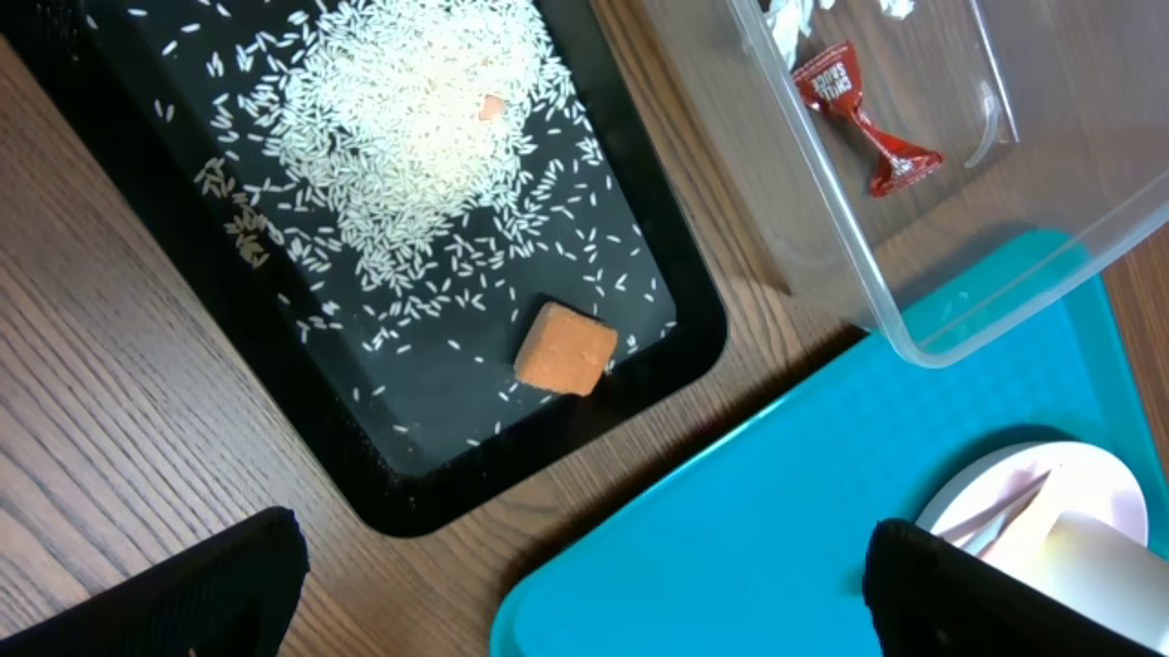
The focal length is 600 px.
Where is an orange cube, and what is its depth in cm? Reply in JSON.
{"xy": [561, 347], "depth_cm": 27.3}
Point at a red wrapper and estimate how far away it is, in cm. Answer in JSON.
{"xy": [874, 134], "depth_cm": 29.2}
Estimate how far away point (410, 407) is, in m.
0.287
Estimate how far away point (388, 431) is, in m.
0.288
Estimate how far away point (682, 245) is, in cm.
27.2
